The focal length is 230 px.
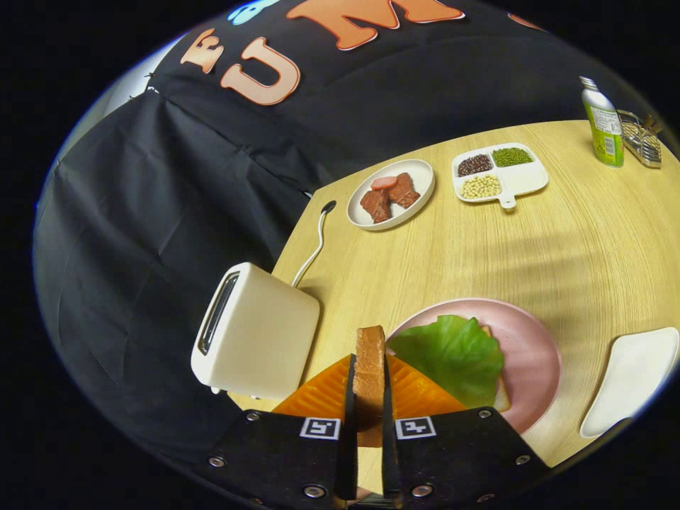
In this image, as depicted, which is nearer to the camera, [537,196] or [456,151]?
[537,196]

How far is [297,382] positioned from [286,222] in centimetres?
88.9

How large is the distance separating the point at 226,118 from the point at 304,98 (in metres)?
0.434

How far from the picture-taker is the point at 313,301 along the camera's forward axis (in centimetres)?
36.9

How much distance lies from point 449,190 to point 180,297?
3.277 ft

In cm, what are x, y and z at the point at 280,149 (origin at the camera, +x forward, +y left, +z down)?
(89.7, 27.2, -52.8)

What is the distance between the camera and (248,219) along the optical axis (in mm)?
1000

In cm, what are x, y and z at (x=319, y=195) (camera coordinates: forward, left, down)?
(75.6, 7.4, -22.7)

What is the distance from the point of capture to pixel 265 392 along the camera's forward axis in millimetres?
264

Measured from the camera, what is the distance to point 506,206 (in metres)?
0.243

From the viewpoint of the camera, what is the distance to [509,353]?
0.510 ft

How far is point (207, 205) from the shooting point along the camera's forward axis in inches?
34.69

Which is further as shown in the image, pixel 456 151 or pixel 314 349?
pixel 456 151

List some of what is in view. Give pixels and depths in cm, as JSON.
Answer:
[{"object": "pink plate", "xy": [533, 354], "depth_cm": 13.4}, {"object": "lettuce leaf", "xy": [452, 354], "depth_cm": 17.9}, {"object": "bread slice", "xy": [370, 372], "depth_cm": 10.3}, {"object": "toaster", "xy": [257, 333], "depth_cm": 28.4}]

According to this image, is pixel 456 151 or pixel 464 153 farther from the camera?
pixel 456 151

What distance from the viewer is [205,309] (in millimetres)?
831

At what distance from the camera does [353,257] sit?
0.426 metres

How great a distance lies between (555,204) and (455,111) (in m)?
0.414
